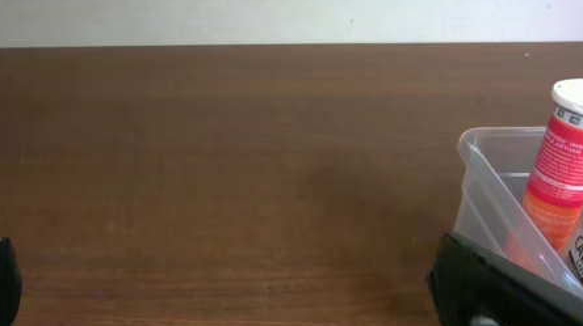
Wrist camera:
> How far forward, along the gripper's axis, is the orange tube at x=577, y=165 from the tips of the jaws?
Close to 11.1 centimetres.
> Work out how far left or right the orange tube at x=577, y=165 is from the claw.
Roughly 17.9 centimetres to the right for the orange tube at x=577, y=165.
